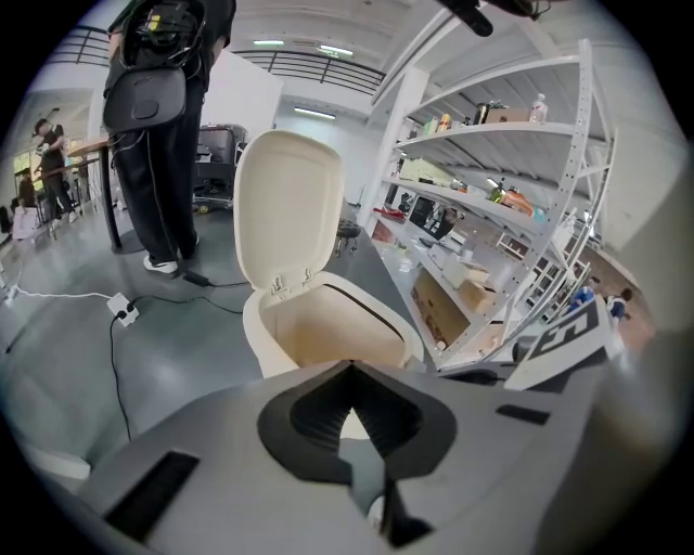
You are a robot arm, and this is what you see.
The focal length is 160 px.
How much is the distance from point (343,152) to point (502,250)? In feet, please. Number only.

16.6

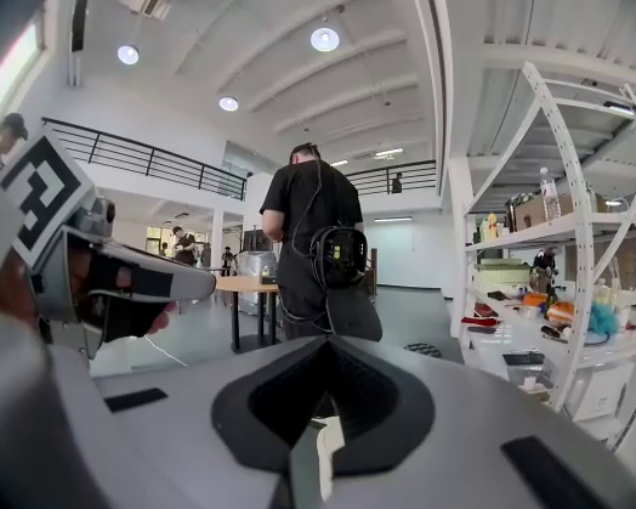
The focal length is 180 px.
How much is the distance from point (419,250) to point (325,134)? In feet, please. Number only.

16.9

